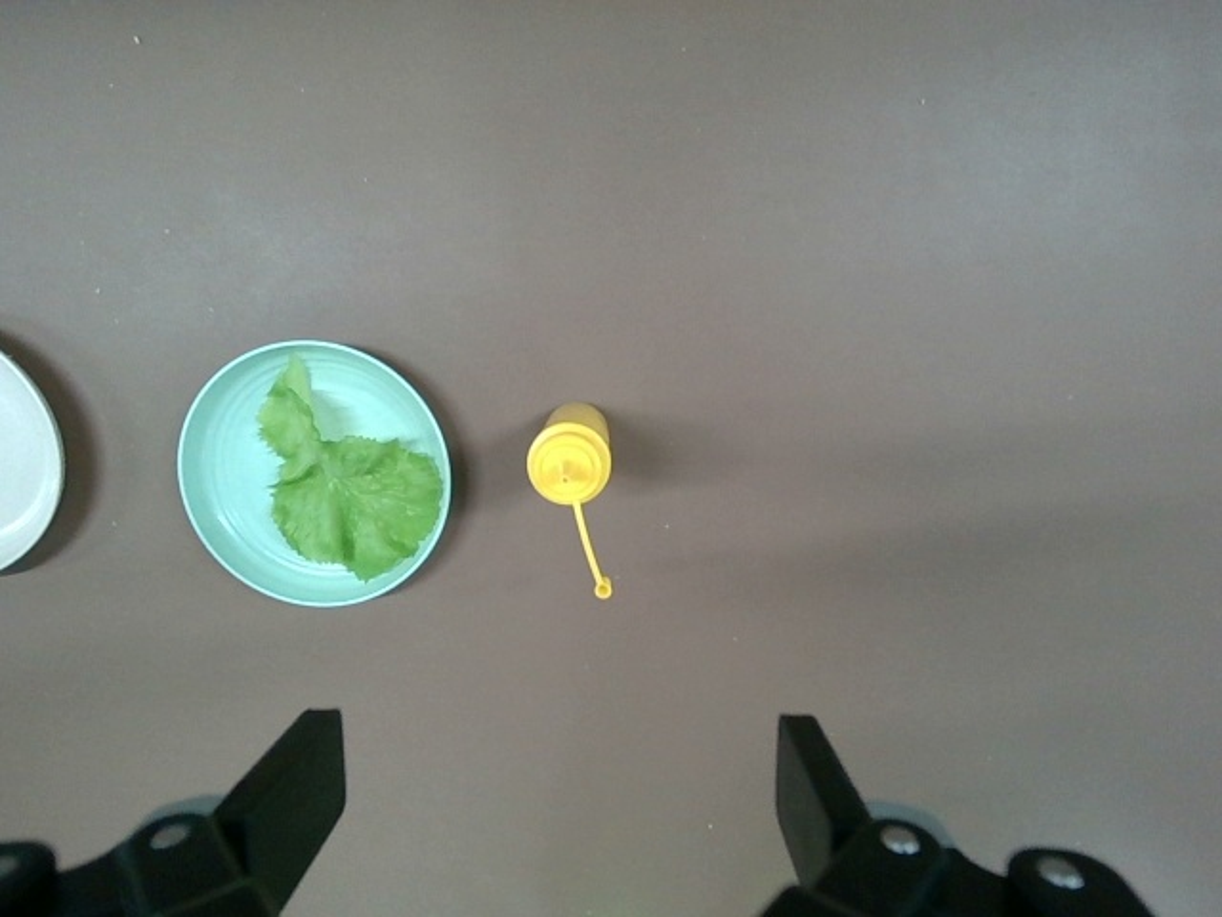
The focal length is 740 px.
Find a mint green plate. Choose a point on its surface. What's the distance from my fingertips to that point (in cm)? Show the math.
Where the fingertips would meet: at (567, 730), depth: about 16.4 cm
Mint green plate: at (226, 467), depth: about 55.0 cm
Forward = object depth - fingertip depth = 55.0 - 16.4 = 38.6 cm
Right of the fingertips: about -28.1 cm
Down from the fingertips: about -5.6 cm
Total distance = sqrt(forward^2 + right^2 + down^2) = sqrt(38.6^2 + (-28.1)^2 + (-5.6)^2) = 48.1 cm
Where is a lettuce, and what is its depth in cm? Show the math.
Location: (354, 497)
Opposite edges: (260, 426), (418, 547)
Size in the image = sqrt((418 - 260)^2 + (547 - 426)^2) = 199 px
Actual size: about 14.6 cm
Depth = focal length * actual size / size in the image = 740 * 14.6 / 199 = 54.3 cm
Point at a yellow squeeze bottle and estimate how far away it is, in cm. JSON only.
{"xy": [569, 453], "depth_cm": 40.9}
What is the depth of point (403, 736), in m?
0.606
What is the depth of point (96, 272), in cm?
52.9
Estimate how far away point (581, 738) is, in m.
0.607
